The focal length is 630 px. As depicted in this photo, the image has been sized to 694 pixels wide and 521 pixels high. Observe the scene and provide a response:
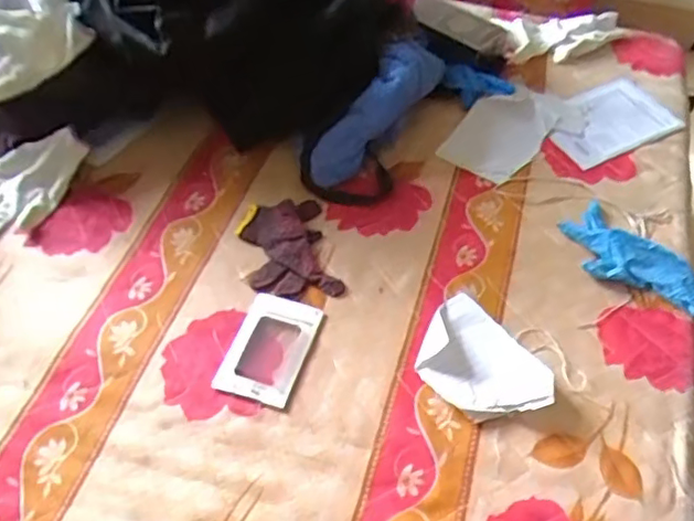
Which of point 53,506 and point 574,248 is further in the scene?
point 574,248

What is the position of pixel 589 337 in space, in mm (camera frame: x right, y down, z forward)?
(300, 95, 777)

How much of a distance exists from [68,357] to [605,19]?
1062 mm

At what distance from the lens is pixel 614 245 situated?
0.83 meters

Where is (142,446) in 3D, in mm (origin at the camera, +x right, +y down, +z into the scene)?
(-222, 202, 693)

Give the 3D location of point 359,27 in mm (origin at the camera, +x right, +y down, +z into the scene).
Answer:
(21, -396, 1075)

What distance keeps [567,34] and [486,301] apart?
0.62 meters

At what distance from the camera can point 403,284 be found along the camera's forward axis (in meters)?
0.82

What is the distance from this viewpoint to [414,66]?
3.098 ft

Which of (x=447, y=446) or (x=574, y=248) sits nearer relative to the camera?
(x=447, y=446)

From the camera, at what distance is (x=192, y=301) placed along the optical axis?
79.4 cm

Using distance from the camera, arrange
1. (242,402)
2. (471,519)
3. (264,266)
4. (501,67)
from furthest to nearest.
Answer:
1. (501,67)
2. (264,266)
3. (242,402)
4. (471,519)

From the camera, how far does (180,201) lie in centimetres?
90.5

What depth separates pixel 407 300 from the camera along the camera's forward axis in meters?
0.81

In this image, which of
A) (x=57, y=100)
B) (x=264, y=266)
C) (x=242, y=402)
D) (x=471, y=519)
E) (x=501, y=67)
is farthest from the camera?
(x=501, y=67)

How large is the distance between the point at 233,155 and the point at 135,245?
201 millimetres

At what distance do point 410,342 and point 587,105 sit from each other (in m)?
0.56

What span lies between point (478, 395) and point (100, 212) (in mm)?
566

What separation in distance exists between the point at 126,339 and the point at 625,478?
23.12 inches

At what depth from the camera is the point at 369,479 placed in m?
0.67

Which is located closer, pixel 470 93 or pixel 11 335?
pixel 11 335

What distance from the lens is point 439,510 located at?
65.0 cm

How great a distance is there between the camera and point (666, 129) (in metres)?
1.03
